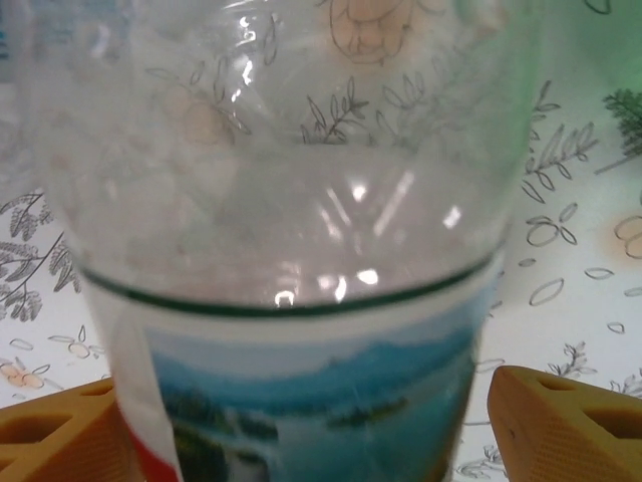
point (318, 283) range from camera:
10 centimetres
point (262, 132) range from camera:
9 centimetres
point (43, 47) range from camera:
9 centimetres
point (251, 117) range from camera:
9 centimetres
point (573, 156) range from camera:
8 centimetres
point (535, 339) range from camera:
11 centimetres
